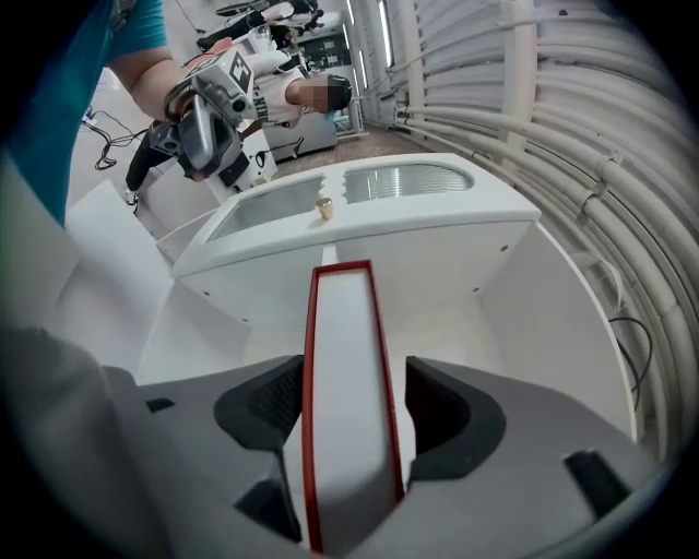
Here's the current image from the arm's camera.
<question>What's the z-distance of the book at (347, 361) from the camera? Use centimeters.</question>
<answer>7.0</answer>
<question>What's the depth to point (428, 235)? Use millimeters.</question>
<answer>195</answer>
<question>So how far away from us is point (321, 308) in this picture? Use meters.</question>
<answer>0.085</answer>
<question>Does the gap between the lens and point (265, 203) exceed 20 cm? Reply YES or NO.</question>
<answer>YES</answer>
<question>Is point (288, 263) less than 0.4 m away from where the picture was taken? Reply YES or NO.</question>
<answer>YES</answer>
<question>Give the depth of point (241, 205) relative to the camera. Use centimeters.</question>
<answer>34.0</answer>
